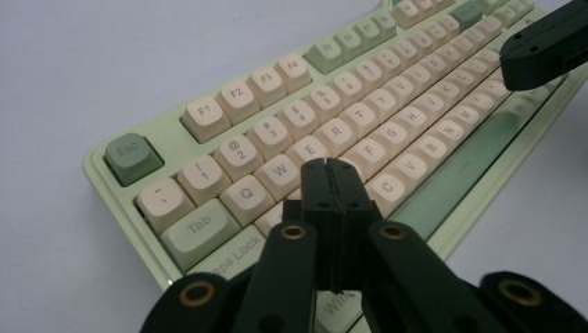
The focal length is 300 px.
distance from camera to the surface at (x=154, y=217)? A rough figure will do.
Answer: It's 12 cm away.
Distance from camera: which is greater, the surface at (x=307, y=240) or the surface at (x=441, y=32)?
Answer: That would be the surface at (x=441, y=32).
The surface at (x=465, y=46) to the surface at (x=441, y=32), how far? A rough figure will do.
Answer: Approximately 2 cm.
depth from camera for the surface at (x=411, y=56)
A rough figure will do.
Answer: About 19 cm.
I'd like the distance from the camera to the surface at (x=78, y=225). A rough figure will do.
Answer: Roughly 15 cm from the viewpoint.
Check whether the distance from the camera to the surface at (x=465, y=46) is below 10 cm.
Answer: No.
